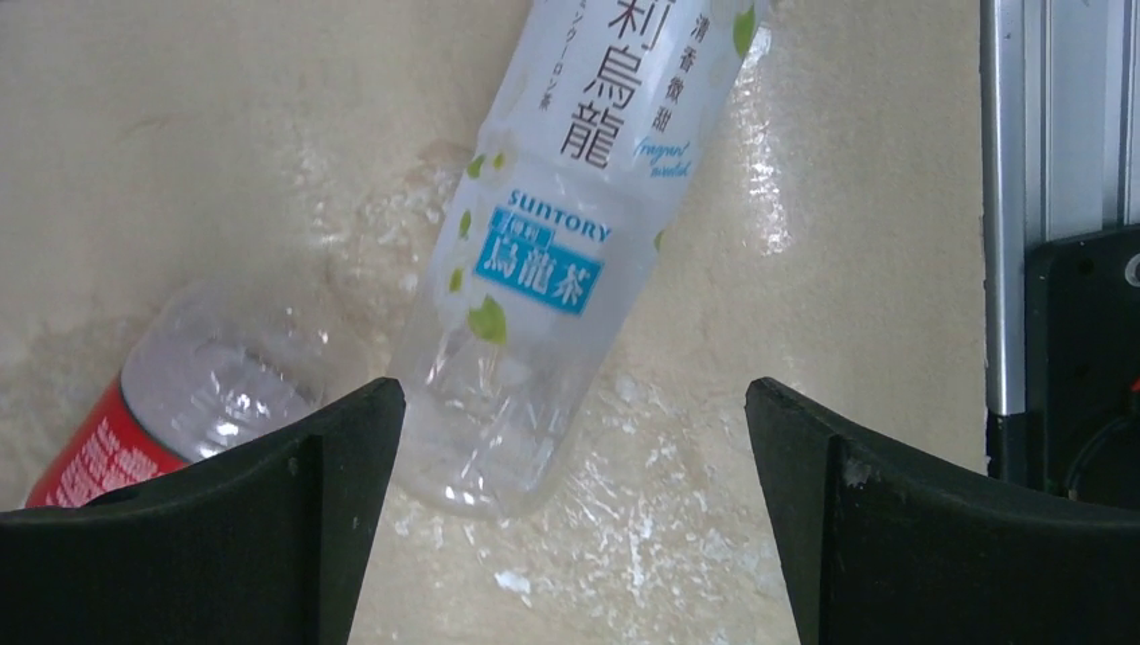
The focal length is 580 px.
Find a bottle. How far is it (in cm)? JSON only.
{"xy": [596, 133], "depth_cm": 14.3}
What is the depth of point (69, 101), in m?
0.195
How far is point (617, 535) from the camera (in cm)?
24.1
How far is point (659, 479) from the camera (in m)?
0.236
